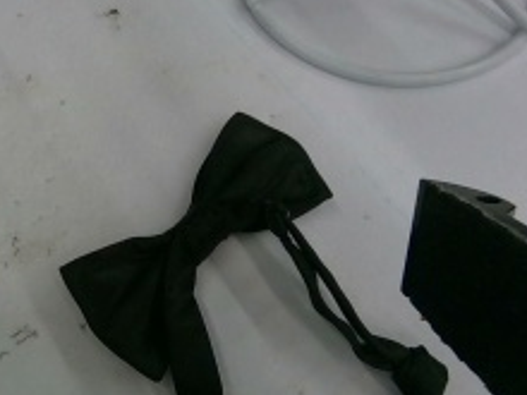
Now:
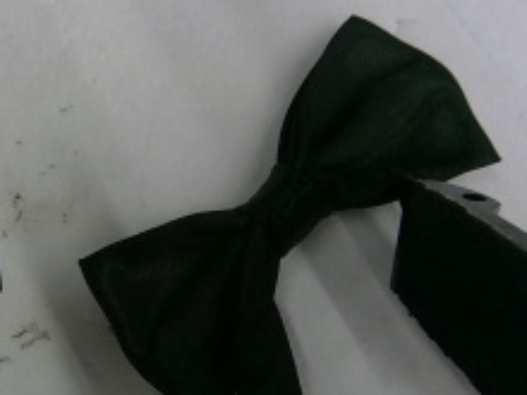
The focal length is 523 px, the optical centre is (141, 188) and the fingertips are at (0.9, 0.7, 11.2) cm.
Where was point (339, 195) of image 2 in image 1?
[231, 222]
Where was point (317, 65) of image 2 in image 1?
[216, 143]
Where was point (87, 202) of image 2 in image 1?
[65, 240]
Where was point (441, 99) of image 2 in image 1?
[293, 159]
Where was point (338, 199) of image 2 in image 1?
[231, 226]
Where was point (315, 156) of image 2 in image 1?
[214, 198]
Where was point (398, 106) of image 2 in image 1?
[267, 165]
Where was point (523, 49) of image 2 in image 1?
[349, 130]
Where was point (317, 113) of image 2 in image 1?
[216, 172]
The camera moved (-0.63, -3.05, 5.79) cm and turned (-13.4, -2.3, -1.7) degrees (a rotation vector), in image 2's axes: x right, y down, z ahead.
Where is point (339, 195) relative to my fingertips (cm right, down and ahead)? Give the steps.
Match in image 1: (231, 222)
Lens distortion: small
Without the rotation = (231, 222) rotated by (13.4, 2.3, 1.7) degrees = (255, 102)
Parallax in y = 102 − 195 = -93 px
Pixels from centre = 102 − 188 = -86 px
Depth = (focal length × move down − pixels from centre × move ahead) ÷ parallax = (523 × (-3.05) − (-86) × 5.79) ÷ (-93) = (-1595.15 − (-497.94)) ÷ (-93) = -1097.21 ÷ (-93) = 11.8 cm
Right of the camera = (x − centre x) × depth ÷ focal length = (339 − 141) × 11.8 ÷ 523 = 4.5 cm
Down from the camera = (y − centre y) × depth ÷ focal length = (195 − 188) × 11.8 ÷ 523 = 0.2 cm
From the fingertips = (right, down, depth) − fingertips = (4.5, 0.2, 11.8) − (0.9, 0.7, 11.2) = (3.6, -0.5, 0.6) cm
Between the fingers? maybe
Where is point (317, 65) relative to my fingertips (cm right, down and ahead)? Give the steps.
Match in image 1: (216, 143)
Lens distortion: small
Without the rotation = (216, 143) rotated by (13.4, 2.3, 1.7) degrees = (245, 17)
Parallax in x = 245 − 317 = -72 px
Pixels from centre = 245 − 141 = 104 px
Depth = (focal length × move right − pixels from centre × move ahead) ÷ parallax = (523 × (-0.63) − 104 × 5.79) ÷ (-72) = (-329.49 − 602.16) ÷ (-72) = -931.65 ÷ (-72) = 12.9 cm
Right of the camera = (x − centre x) × depth ÷ focal length = (317 − 141) × 12.9 ÷ 523 = 4.3 cm
Down from the camera = (y − centre y) × depth ÷ focal length = (65 − 188) × 12.9 ÷ 523 = -3.0 cm
From the fingertips = (right, down, depth) − fingertips = (4.3, -3.0, 12.9) − (0.9, 0.7, 11.2) = (3.4, -3.7, 1.7) cm
Between the fingers? no
